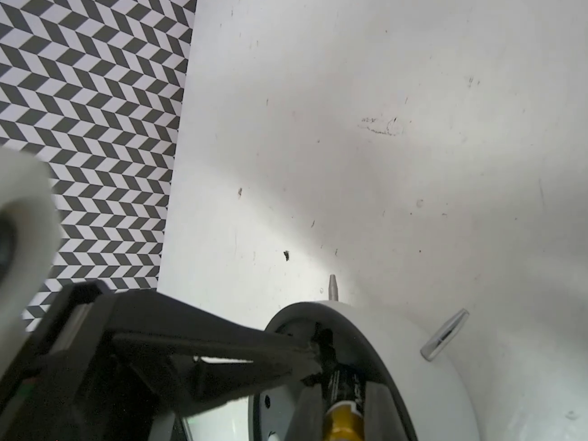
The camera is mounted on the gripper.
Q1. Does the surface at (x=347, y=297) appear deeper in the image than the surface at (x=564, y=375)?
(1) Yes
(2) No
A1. (1) Yes

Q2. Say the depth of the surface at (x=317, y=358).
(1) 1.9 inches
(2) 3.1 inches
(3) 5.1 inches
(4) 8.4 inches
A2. (3) 5.1 inches

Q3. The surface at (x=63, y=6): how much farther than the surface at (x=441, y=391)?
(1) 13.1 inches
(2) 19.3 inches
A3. (1) 13.1 inches

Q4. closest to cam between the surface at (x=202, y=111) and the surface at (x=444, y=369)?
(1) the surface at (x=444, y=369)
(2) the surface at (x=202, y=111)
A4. (1) the surface at (x=444, y=369)

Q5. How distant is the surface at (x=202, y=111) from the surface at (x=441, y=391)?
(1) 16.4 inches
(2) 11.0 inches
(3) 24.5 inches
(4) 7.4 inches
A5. (1) 16.4 inches

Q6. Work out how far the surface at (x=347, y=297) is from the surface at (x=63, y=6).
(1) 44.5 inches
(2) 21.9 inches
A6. (2) 21.9 inches

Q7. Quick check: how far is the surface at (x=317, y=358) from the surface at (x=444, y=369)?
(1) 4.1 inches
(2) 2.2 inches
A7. (2) 2.2 inches

